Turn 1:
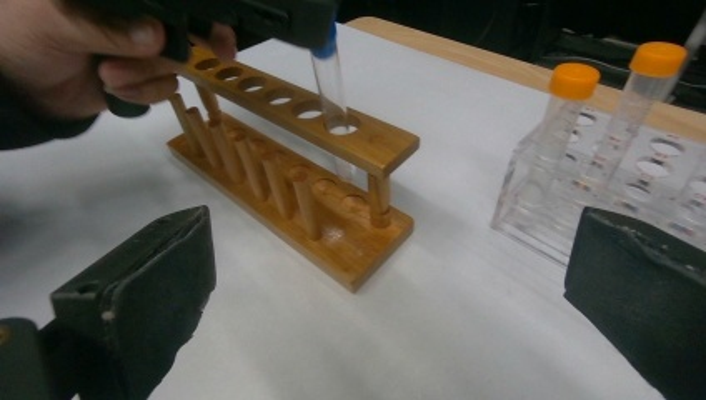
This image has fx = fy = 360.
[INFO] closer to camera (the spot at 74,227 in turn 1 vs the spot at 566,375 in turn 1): spot at 566,375 in turn 1
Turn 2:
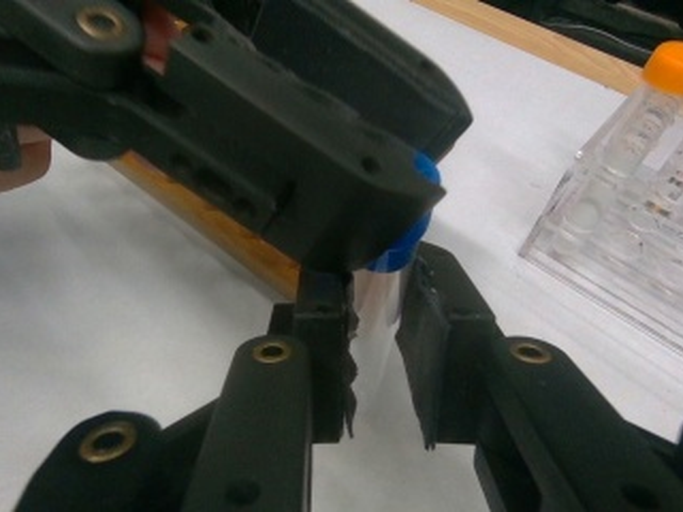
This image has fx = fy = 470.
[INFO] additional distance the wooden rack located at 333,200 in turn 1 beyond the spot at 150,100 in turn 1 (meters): 0.061
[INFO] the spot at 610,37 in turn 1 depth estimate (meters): 1.796
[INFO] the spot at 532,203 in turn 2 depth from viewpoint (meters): 0.292
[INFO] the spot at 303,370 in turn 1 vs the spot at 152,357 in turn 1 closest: spot at 152,357 in turn 1
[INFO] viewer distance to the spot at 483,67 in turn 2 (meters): 0.387
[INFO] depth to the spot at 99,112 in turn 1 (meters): 0.231
